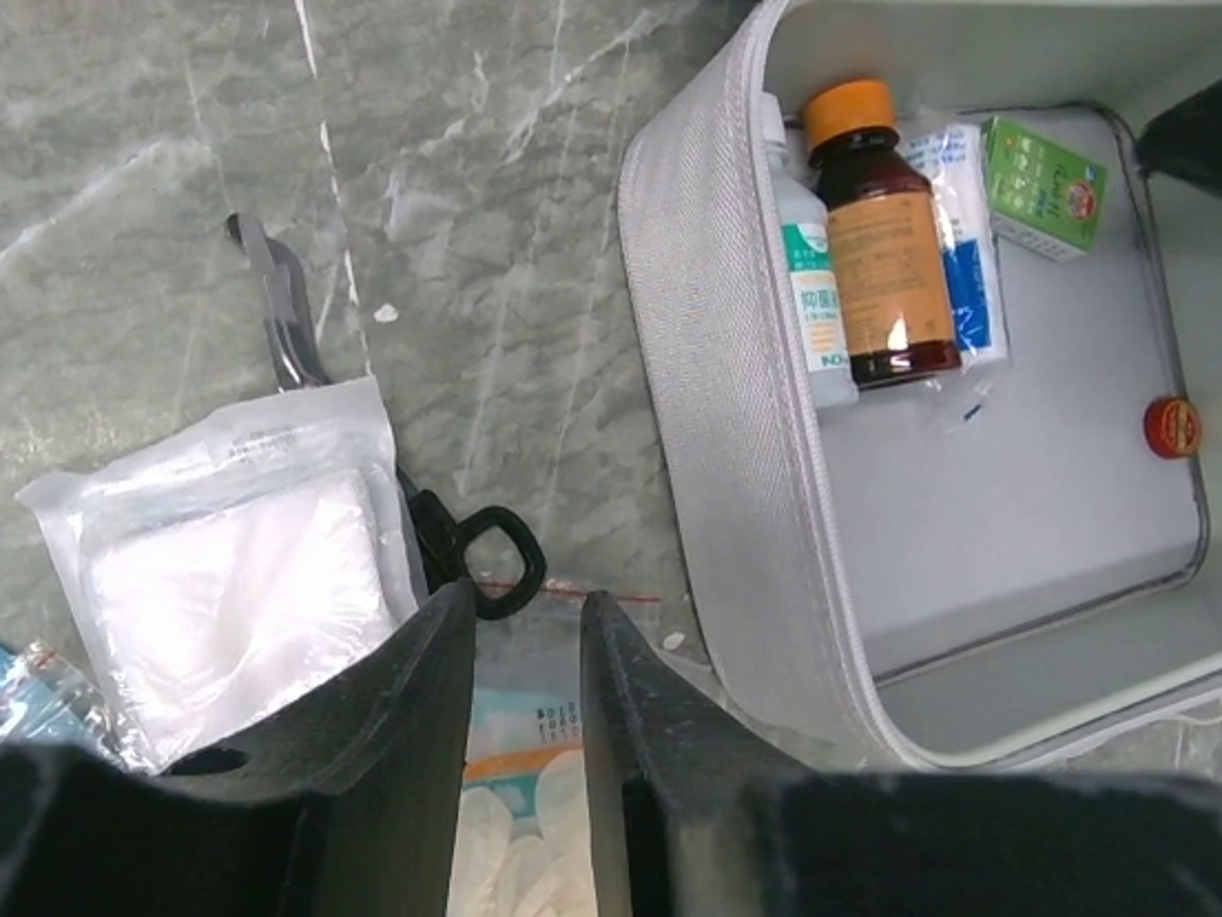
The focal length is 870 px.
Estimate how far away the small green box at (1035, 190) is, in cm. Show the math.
Physical size ≈ 3.9 cm
Edge pixels: (1012, 238), (1058, 145)
Apparent size = √((1058 − 1012)² + (238 − 145)²) = 104 px
Distance from the camera = focal length × physical size / apparent size = 870 × 3.9 / 104 = 32.6 cm
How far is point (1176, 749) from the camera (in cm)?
37.3
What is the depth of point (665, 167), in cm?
26.0
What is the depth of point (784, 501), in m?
0.23
